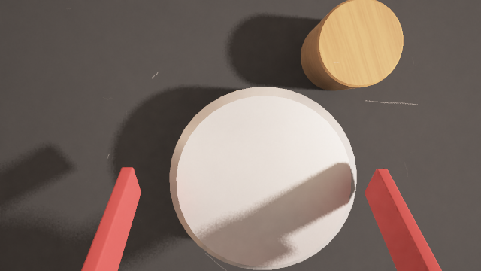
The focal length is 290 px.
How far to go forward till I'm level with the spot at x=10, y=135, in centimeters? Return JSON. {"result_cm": 4.4}
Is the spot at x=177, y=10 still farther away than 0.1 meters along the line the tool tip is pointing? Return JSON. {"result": false}
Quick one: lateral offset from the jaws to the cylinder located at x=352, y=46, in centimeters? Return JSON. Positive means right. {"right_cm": 4.2}
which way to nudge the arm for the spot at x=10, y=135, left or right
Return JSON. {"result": "left"}
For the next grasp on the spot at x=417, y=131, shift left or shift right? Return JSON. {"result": "right"}
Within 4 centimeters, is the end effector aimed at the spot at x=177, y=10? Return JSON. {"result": false}
